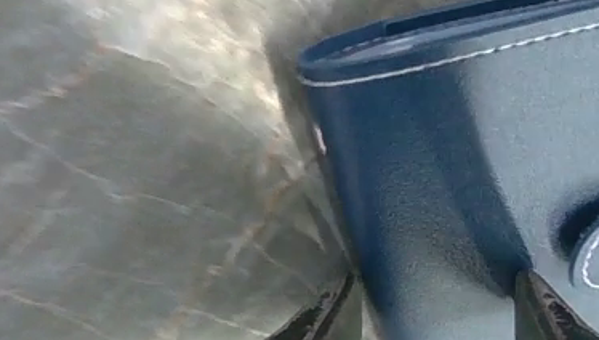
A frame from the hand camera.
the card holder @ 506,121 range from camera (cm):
12.0
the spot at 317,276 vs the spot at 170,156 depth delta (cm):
2.3
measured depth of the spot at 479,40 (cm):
11.3
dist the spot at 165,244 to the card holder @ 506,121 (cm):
6.5
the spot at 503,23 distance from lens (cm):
11.3
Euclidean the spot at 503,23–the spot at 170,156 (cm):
6.1
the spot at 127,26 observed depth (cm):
11.4
